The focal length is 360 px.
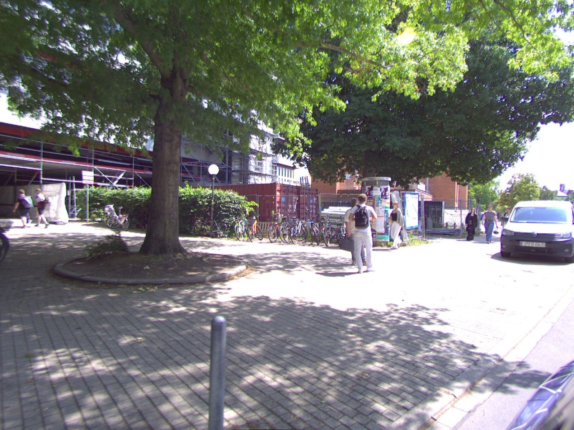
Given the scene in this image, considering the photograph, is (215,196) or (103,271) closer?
(103,271)

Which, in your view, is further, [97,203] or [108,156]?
[108,156]

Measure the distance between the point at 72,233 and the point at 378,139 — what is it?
69.6 ft

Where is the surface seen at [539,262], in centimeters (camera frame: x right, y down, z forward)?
(701, 128, 1043)

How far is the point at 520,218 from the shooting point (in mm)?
12866

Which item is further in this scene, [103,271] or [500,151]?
[500,151]

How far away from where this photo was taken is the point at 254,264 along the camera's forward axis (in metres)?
8.38

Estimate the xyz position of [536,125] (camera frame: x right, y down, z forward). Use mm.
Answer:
(14708, -5120, 21967)

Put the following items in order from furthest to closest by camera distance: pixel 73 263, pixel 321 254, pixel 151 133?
pixel 321 254
pixel 151 133
pixel 73 263

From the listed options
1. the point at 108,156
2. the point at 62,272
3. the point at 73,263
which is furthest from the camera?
the point at 108,156

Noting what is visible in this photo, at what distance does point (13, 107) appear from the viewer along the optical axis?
258 inches

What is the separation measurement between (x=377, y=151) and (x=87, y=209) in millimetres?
21475

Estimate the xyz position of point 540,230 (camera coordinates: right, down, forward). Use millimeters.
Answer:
(7254, 429, 10717)

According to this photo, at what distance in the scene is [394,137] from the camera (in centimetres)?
2284

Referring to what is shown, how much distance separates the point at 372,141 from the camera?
24.5m

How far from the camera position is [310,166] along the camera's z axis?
29.4 meters

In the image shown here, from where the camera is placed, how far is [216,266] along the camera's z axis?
7293 mm

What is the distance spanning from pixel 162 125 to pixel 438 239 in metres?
13.9

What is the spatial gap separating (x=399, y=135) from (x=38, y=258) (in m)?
20.7

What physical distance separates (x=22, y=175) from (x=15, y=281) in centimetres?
2984

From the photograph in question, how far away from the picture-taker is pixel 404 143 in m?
22.9

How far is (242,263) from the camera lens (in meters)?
7.88

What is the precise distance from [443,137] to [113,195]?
2085cm
